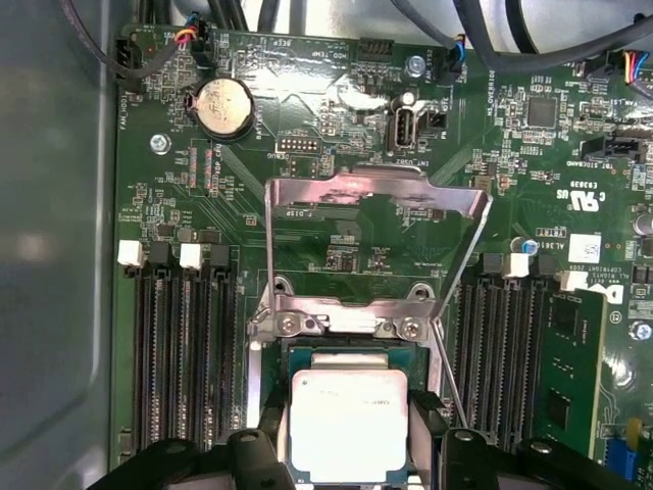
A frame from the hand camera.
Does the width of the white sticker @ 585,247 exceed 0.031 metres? no
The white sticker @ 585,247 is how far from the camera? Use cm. 16.4 centimetres
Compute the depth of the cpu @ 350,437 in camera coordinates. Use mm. 148 millimetres
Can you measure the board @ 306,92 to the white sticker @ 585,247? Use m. 0.129 metres
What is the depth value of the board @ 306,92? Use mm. 155 millimetres
